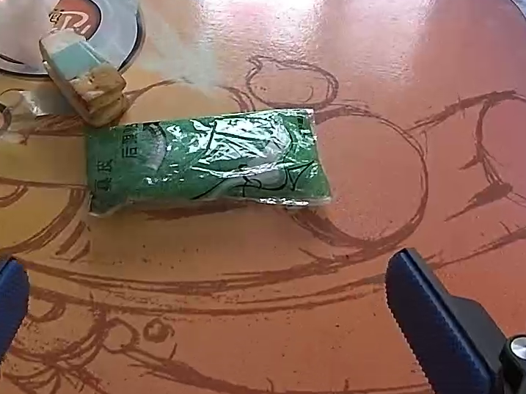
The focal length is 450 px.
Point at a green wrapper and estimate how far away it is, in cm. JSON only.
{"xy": [254, 155], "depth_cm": 16.1}
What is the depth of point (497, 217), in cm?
15.2
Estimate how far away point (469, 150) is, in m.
0.174
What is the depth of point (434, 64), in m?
0.208
